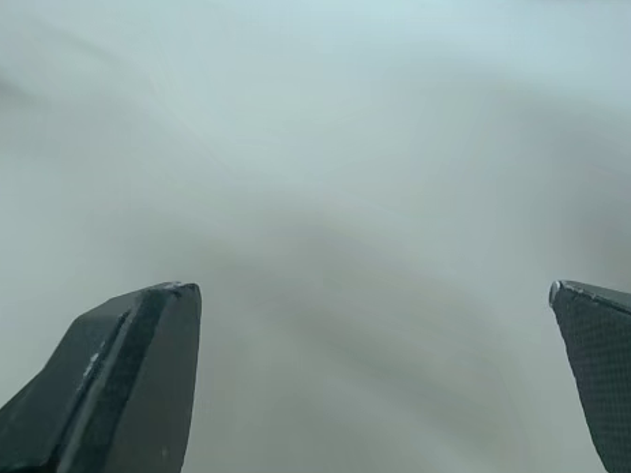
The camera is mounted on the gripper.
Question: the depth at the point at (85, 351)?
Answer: Somewhere near 67 mm.

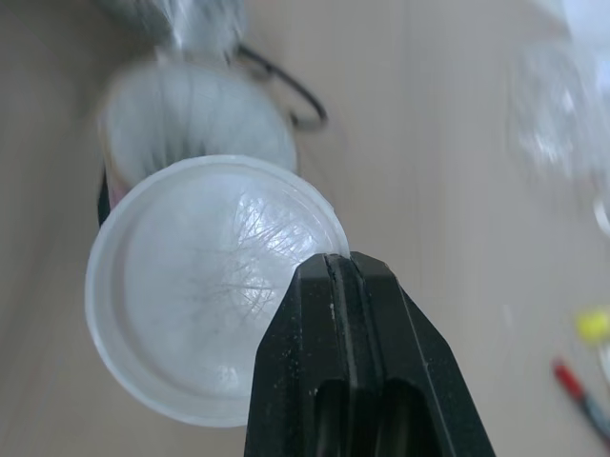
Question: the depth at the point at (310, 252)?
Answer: Somewhere near 110 mm.

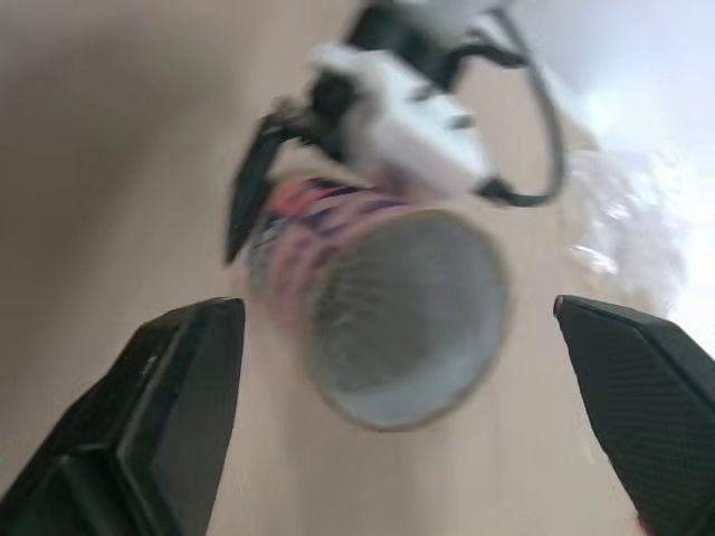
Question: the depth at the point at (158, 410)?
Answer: Somewhere near 59 mm.

